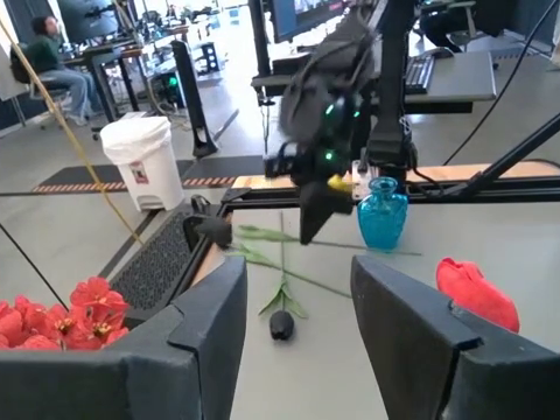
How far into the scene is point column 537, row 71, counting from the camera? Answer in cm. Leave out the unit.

397.6

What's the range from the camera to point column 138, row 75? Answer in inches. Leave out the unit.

168.0

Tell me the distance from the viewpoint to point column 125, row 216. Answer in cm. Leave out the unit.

263.9

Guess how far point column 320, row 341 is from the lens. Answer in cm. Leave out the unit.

52.7

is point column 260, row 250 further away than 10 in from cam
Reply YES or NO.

YES

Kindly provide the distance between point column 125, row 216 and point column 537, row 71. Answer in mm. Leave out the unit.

4246

